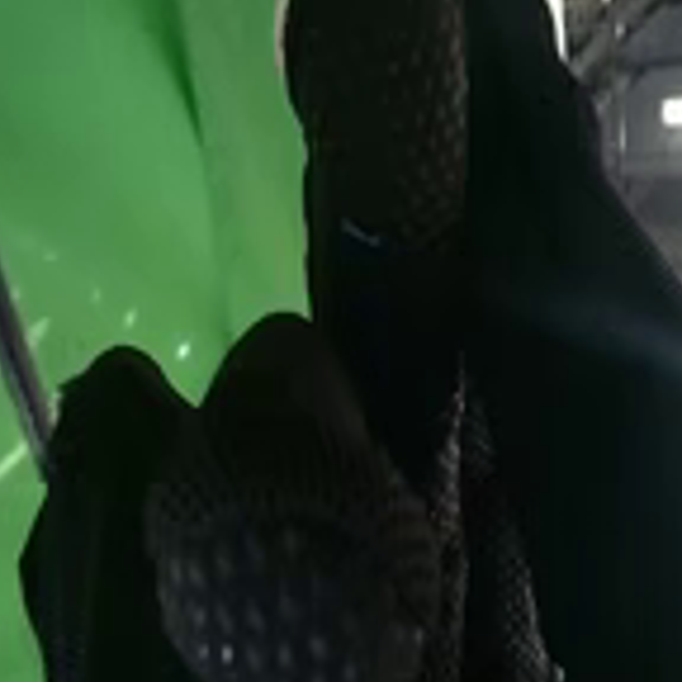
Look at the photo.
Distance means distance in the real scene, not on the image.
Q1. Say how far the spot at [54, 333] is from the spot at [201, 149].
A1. Straight line: 39.3cm.

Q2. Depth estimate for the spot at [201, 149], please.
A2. It's 123.5cm away.

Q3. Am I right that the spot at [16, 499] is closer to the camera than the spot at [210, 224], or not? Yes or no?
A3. Yes.

